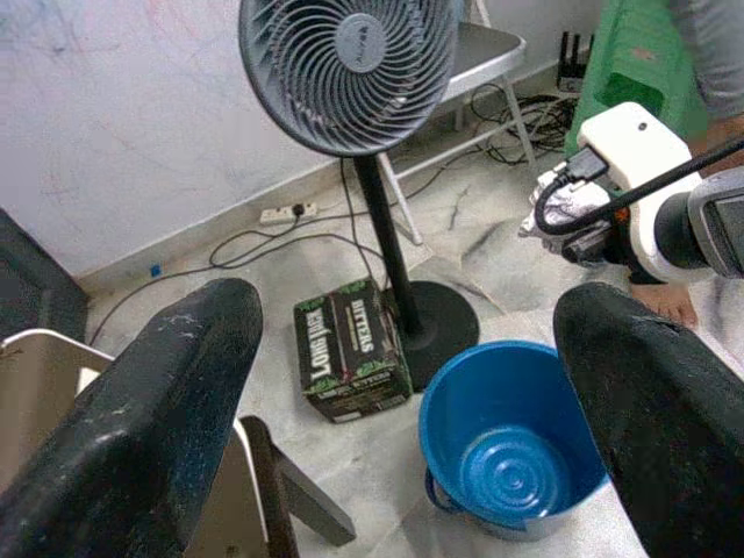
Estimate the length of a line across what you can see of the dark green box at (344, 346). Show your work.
Physical size: about 25.8 cm
Endpoints: (328, 293), (366, 414)
Apparent size = sqrt((366 - 328)^2 + (414 - 293)^2) = 127 px
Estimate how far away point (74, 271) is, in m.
1.33
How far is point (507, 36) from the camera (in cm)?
110.1
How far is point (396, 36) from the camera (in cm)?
54.7
